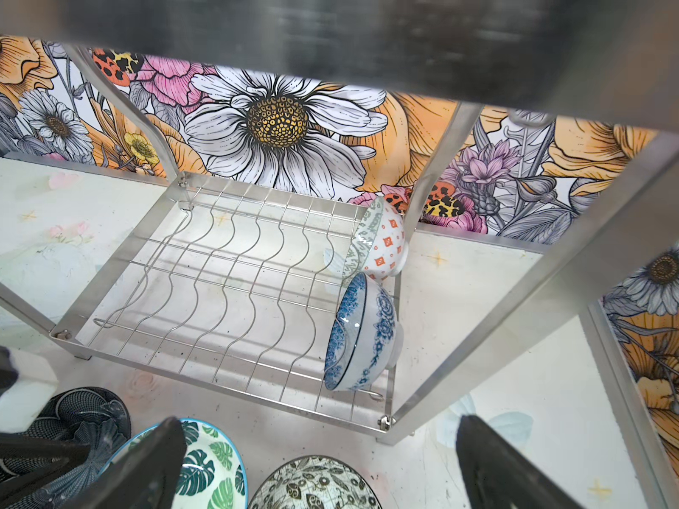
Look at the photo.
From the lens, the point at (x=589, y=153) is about 430 mm away.
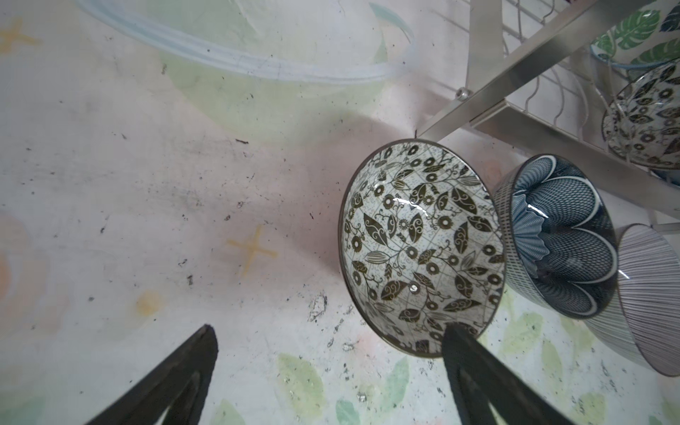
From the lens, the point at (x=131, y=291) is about 138 mm away.
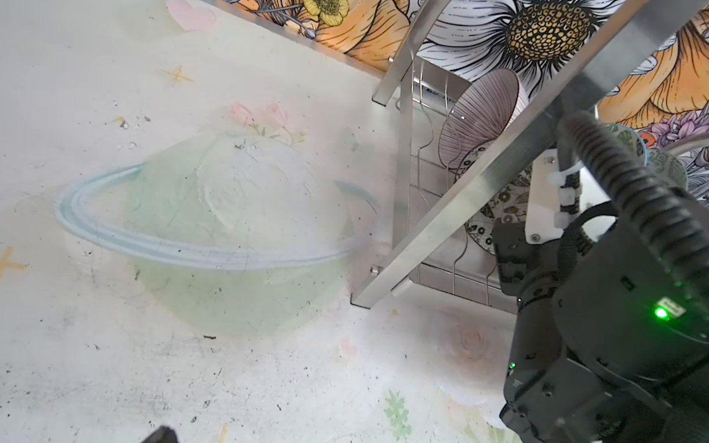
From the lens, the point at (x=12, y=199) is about 283 mm away.
